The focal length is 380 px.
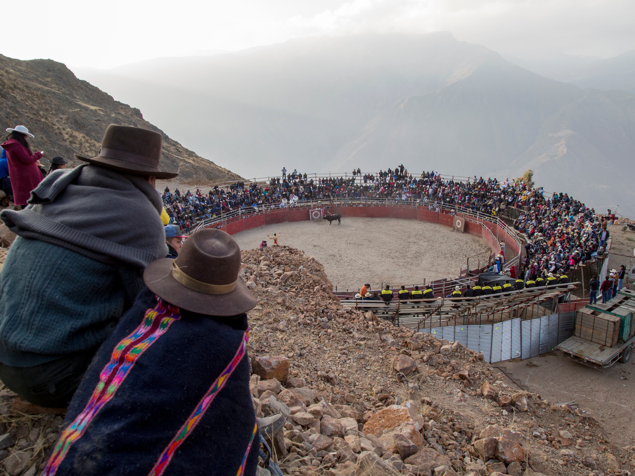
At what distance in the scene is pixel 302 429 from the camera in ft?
11.9

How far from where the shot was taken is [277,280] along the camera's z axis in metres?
9.70

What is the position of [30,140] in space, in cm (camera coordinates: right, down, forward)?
(-2562, -866, 3476)

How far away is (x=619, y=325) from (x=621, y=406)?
10.0ft

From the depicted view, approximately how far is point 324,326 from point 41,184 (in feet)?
20.5

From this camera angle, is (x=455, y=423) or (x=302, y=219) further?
(x=302, y=219)

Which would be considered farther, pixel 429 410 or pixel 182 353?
pixel 429 410

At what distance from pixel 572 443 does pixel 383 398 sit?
10.7 ft

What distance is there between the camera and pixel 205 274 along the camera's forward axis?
1941mm

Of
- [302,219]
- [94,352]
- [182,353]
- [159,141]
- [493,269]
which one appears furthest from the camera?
[302,219]

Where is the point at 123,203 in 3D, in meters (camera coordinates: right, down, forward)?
(-1.12, -0.20, 2.23)

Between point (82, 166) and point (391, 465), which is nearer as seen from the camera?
point (82, 166)

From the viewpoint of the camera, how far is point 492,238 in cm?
2481

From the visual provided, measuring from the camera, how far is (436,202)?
32.5 metres

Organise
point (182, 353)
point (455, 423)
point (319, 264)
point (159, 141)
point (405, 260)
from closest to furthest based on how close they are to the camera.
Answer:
1. point (182, 353)
2. point (159, 141)
3. point (455, 423)
4. point (319, 264)
5. point (405, 260)

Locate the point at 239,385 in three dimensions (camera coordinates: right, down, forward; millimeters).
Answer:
(-396, 748, 1945)

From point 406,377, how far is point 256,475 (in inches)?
181

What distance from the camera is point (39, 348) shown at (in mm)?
1967

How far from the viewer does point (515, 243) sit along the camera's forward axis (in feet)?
74.2

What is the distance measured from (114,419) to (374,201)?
113 ft

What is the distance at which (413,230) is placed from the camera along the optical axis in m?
29.7

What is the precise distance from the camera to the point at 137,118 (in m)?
60.1

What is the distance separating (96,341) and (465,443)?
4666 millimetres
